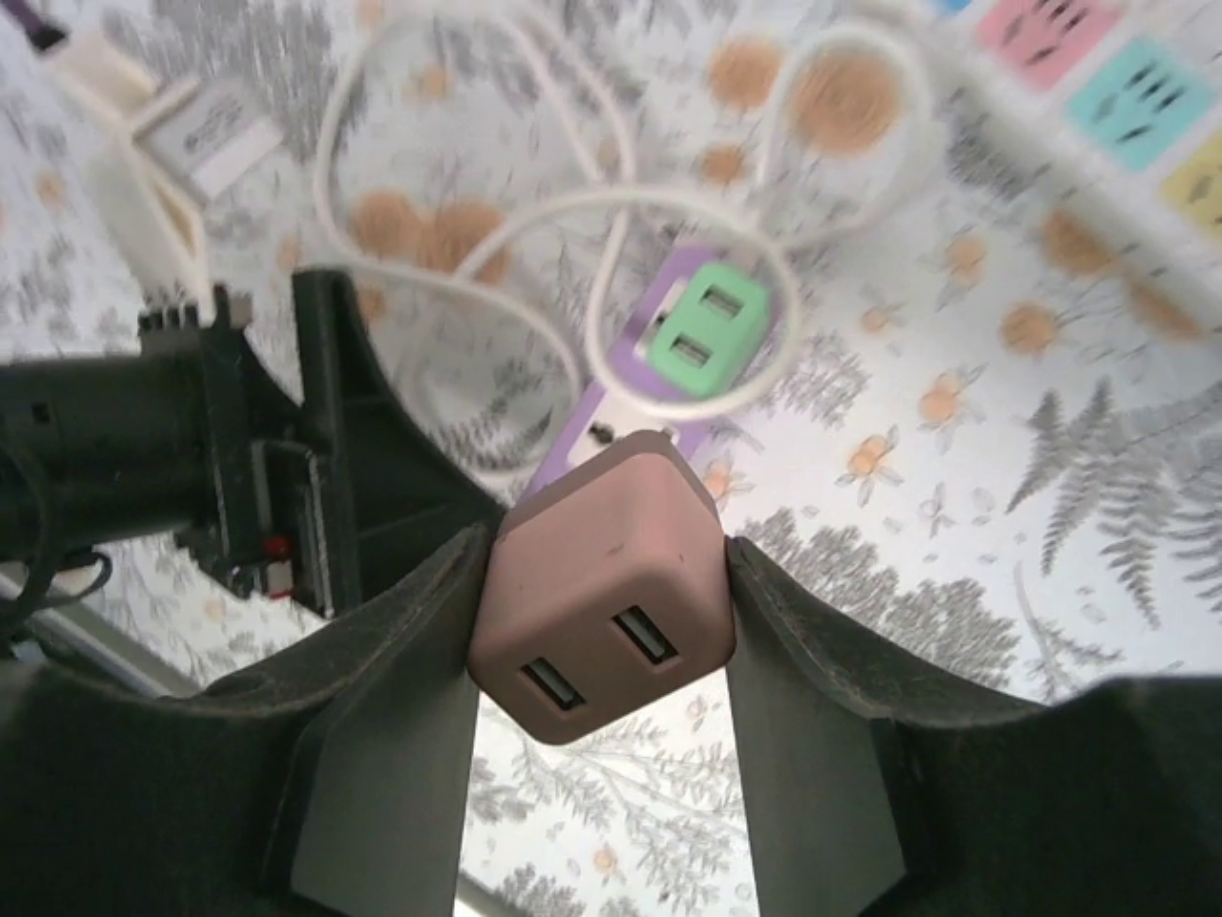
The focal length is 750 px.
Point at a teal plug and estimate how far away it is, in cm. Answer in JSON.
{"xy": [715, 329], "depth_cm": 23.8}
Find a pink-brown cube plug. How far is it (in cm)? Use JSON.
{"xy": [604, 606], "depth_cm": 11.2}
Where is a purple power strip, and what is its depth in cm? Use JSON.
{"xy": [600, 421], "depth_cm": 29.3}
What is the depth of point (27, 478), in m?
0.191
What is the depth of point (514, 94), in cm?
33.2
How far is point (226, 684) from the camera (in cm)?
7.4
